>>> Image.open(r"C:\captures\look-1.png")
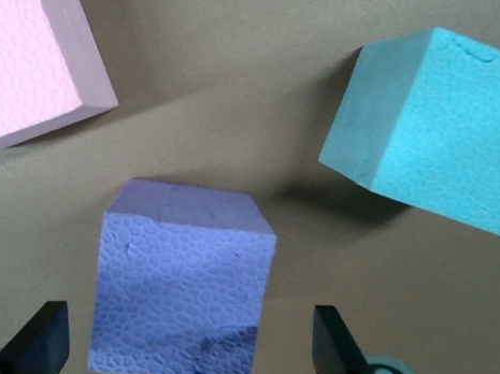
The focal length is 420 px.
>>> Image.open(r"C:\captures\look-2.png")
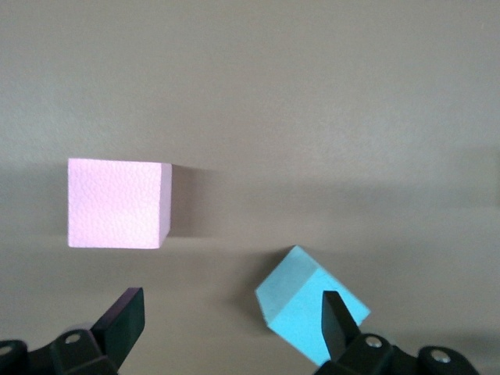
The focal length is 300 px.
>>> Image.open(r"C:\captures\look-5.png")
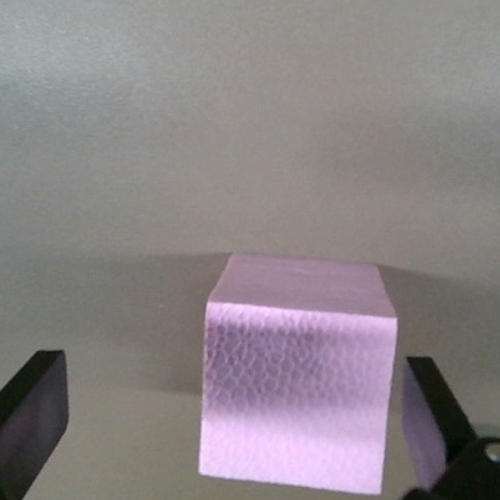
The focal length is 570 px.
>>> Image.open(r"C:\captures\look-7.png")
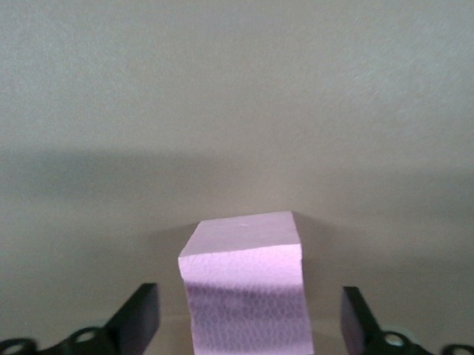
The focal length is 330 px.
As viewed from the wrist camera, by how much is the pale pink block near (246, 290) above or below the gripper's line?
0.7 in up
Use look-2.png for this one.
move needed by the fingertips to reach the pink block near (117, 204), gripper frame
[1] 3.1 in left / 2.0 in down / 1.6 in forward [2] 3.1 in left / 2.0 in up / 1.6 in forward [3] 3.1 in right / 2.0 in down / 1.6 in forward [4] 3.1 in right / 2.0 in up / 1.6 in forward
[2]
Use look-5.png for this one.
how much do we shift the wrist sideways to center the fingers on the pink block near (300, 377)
0.8 in right
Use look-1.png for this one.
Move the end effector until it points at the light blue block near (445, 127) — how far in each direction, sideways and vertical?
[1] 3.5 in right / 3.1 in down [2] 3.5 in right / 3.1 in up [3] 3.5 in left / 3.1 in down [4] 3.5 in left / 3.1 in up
[2]
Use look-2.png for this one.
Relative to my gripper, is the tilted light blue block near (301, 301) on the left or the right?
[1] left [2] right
[2]
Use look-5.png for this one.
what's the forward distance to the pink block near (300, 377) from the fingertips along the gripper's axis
0.5 in
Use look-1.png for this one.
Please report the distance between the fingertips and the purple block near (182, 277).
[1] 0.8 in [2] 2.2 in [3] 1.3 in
[3]
